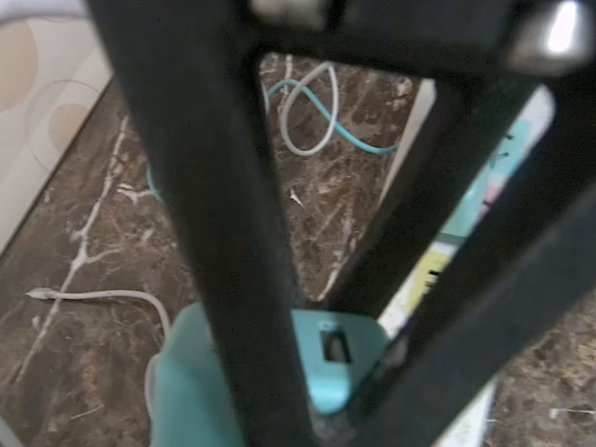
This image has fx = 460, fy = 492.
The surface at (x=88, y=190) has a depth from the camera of 41.0 centimetres.
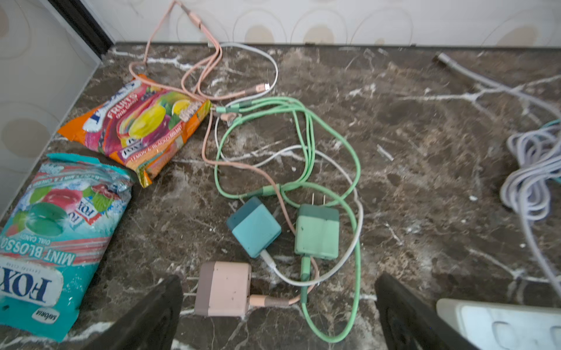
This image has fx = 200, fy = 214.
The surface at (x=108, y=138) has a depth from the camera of 24.5 centimetres.
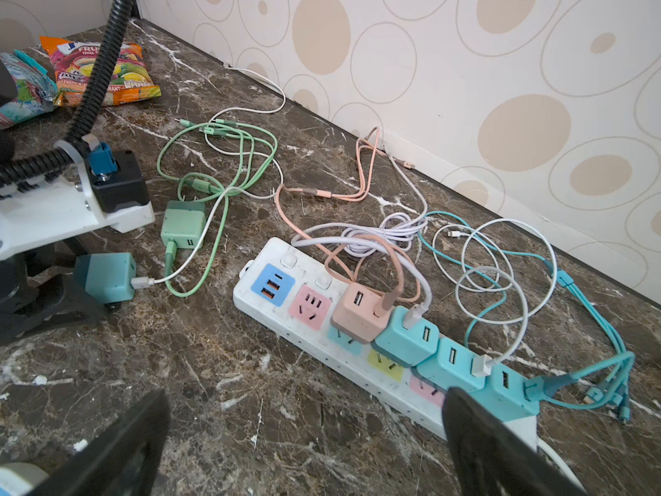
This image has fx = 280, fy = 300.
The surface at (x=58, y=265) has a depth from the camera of 25.2 centimetres.
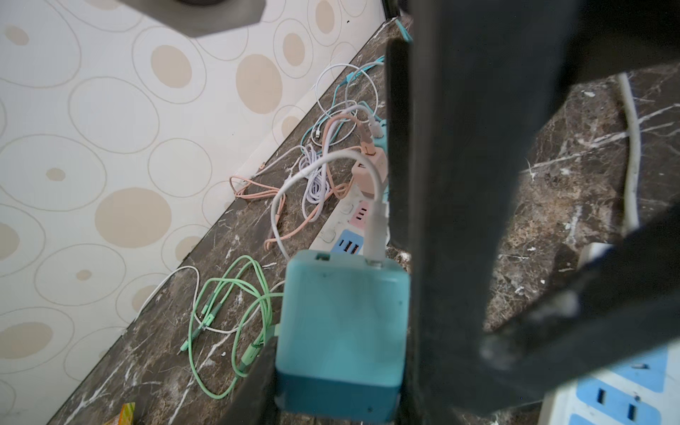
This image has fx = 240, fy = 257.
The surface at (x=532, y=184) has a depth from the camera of 25.5 centimetres.
